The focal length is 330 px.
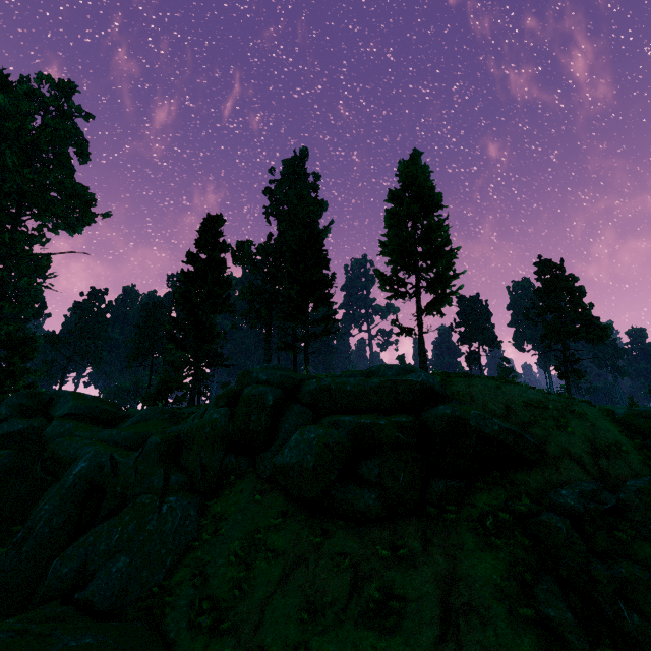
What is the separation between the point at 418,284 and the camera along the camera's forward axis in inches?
782

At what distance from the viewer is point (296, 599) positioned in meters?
8.21

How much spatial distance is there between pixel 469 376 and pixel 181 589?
12779 millimetres

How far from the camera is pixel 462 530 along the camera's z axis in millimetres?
8305

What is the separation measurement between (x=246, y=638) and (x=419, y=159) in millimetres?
26033

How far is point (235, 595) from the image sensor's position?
28.8 feet

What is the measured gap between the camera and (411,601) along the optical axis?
24.2 ft

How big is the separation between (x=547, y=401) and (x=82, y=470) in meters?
18.7

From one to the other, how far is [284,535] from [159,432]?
9.43 m

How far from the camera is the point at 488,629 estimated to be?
6.68 meters

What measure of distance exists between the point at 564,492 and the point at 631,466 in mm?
3060

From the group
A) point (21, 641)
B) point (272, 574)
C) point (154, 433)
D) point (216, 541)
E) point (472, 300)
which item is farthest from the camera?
point (472, 300)

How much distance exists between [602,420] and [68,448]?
21949mm

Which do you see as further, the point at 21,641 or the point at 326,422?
the point at 326,422

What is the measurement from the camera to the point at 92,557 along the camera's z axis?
11.0 m

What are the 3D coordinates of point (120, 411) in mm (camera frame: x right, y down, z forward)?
(-13971, 5859, 22188)

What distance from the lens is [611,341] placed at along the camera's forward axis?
7719cm

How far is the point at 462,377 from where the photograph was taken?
13922 mm

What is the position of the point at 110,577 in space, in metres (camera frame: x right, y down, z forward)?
(-6.81, 7.96, 10.30)

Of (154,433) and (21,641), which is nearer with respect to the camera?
(21,641)

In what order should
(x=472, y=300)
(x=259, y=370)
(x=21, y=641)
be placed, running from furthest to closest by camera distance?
(x=472, y=300) → (x=259, y=370) → (x=21, y=641)

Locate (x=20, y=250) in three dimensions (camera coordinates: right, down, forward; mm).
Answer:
(-37554, -9216, 40125)

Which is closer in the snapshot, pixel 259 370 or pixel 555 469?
pixel 555 469
